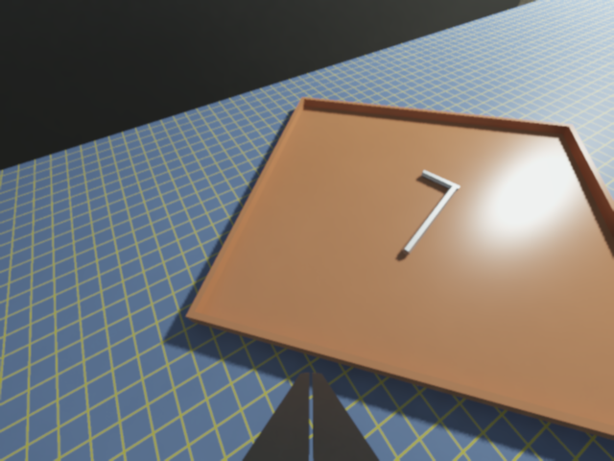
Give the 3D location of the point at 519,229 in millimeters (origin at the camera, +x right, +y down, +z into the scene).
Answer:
(163, -1, 203)

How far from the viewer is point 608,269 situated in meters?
0.18

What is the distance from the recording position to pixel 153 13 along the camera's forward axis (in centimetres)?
43.0

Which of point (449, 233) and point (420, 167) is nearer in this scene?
point (449, 233)

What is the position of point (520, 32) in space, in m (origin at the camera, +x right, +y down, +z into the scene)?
(0.349, -0.324, 0.434)

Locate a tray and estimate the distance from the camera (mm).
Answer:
(464,281), 180 mm

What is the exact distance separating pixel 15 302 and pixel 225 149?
20.3 cm

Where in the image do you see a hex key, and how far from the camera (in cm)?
[434, 212], 20.9 cm

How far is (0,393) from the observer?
153 millimetres

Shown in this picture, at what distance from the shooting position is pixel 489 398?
134 mm

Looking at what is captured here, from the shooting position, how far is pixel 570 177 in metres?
0.23

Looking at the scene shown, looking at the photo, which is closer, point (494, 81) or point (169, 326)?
point (169, 326)

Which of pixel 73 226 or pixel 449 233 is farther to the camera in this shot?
pixel 73 226

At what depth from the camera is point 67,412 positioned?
5.76 inches

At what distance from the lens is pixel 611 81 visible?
333 mm

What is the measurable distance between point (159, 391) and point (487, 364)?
186mm

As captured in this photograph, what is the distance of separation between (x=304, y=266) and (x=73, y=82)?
52.8 centimetres

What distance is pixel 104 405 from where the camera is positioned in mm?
148

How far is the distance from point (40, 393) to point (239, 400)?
0.12 metres
